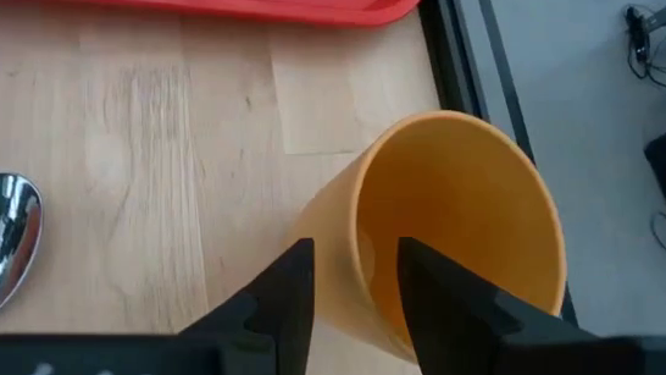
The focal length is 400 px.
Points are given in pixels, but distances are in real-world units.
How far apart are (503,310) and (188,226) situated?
0.145 metres

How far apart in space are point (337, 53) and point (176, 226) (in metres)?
0.133

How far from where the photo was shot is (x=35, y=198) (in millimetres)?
138

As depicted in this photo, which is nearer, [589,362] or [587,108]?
[589,362]

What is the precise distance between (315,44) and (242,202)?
0.336ft

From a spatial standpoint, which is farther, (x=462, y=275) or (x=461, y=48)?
(x=461, y=48)

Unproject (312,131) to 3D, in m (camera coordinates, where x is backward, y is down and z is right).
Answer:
(-0.213, -0.030, -0.011)

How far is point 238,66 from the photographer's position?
204mm

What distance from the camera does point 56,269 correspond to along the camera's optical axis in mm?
152

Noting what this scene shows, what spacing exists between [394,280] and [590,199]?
169.9 cm

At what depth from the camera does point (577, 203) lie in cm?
153.6

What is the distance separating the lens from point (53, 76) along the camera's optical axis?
16.7 centimetres

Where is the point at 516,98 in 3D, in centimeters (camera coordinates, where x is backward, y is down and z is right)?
(-153.1, -34.0, 69.9)

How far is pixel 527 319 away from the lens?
0.063 meters

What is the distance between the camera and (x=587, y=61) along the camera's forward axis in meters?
1.769

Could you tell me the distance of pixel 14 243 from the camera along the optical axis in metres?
0.132

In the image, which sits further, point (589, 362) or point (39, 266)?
point (39, 266)
